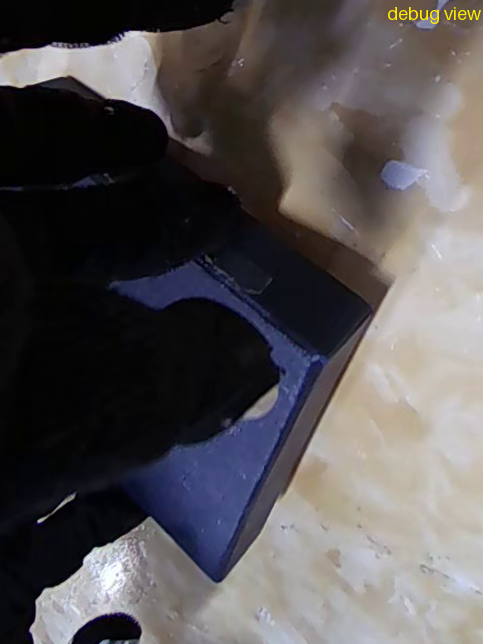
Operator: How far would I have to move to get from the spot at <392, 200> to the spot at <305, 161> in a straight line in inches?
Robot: Roughly 1.1 inches.
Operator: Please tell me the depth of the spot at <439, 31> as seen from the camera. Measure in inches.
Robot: Maybe 4.8 inches.
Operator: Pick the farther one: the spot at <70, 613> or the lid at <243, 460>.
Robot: The spot at <70, 613>.
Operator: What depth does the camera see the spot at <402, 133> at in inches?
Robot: Maybe 5.6 inches.
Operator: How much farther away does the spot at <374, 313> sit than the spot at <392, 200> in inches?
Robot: Estimated 1.1 inches.
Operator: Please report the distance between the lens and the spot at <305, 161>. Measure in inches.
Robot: I'd say 6.5 inches.
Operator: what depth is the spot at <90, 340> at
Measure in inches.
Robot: It's about 2.6 inches away.
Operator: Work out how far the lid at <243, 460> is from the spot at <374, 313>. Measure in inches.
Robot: Looks like 2.1 inches.
